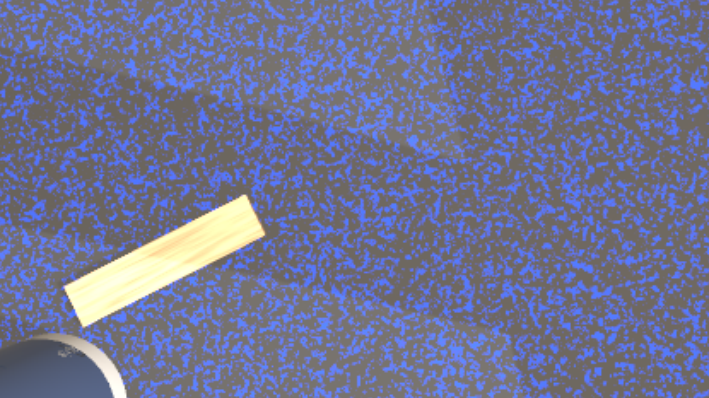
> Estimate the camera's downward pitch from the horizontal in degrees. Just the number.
87
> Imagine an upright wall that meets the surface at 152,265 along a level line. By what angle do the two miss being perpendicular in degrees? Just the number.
0
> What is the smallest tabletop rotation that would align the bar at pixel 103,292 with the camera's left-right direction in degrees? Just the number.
27
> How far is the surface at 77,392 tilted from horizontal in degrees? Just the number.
90
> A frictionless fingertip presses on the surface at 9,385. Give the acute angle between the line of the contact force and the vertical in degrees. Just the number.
90
